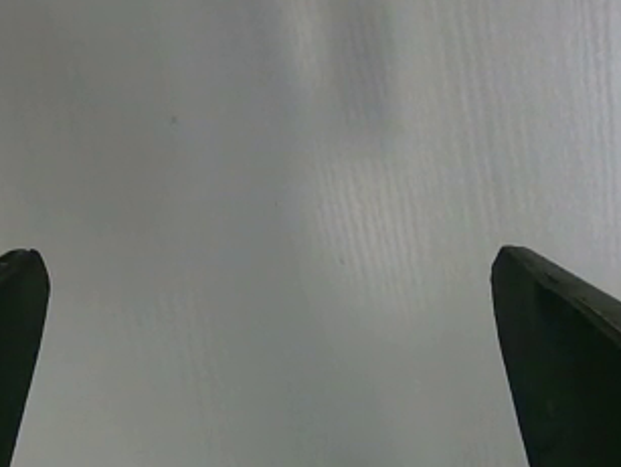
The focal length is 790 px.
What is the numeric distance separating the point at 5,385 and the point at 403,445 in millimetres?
210

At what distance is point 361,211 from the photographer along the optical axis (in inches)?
11.05

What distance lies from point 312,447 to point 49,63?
0.172 metres

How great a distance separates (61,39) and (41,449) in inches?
6.10

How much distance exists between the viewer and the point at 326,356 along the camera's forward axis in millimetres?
297

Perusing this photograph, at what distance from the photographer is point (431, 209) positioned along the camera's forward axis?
28.2 cm

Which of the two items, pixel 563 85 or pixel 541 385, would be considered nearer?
pixel 541 385

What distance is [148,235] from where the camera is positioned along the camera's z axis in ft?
0.911

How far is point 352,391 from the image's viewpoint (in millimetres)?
302

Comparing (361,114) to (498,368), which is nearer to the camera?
(361,114)

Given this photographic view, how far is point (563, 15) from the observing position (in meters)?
0.265

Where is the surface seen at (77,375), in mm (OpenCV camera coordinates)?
(-86, 52, 292)

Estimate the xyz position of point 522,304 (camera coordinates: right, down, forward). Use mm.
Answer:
(35, 12, 135)

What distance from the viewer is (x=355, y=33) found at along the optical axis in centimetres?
26.1

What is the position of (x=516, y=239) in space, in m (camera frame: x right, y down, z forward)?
(0.073, 0.002, 0.288)

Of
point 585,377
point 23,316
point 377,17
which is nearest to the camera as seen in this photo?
point 585,377

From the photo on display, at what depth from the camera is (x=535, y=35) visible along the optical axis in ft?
0.873

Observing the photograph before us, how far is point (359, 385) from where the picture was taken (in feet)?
0.990

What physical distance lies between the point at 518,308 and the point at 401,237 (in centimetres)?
14.7

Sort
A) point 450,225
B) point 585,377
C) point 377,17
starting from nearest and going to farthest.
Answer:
point 585,377 < point 377,17 < point 450,225

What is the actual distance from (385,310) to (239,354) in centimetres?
5.6

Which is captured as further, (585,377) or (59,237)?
(59,237)
